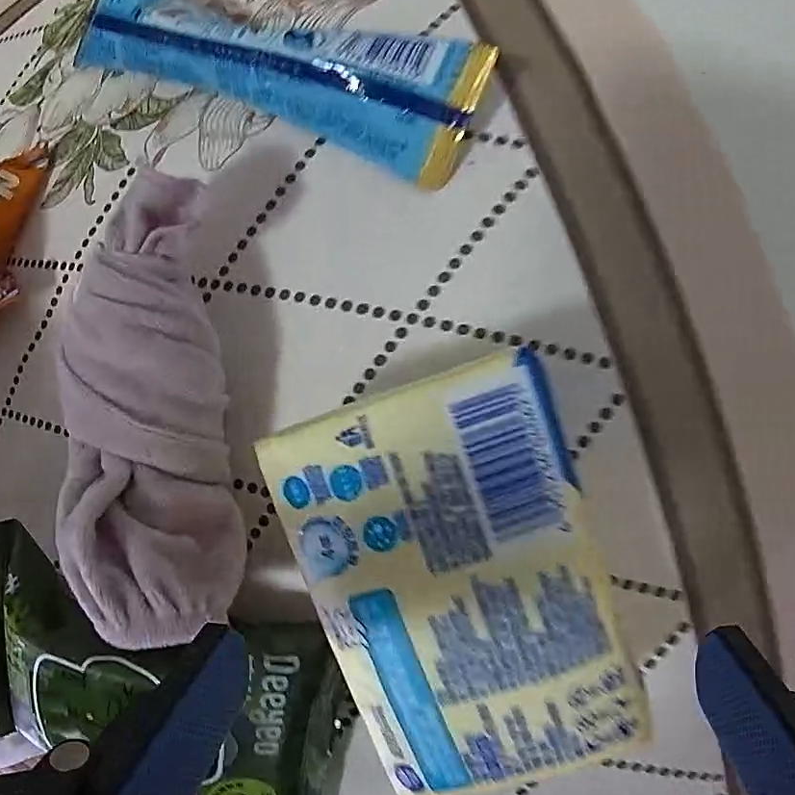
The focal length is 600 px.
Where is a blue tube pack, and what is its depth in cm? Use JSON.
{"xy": [283, 72], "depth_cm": 13.0}
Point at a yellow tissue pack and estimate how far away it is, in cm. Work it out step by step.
Position in the image: (455, 553)
Edge pixels: (327, 634), (588, 542)
Span in the image = sqrt((588 - 327)^2 + (634 - 542)^2) = 277 px
True span: about 5.5 cm
Distance = focal length * true span / span in the image = 600 * 5.5 / 277 = 11.9 cm
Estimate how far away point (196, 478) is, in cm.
14.1
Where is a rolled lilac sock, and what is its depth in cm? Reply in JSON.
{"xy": [147, 438], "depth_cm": 13.3}
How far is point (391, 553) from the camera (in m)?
0.111
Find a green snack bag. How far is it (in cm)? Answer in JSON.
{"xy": [89, 679], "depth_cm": 12.3}
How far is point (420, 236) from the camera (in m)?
0.148
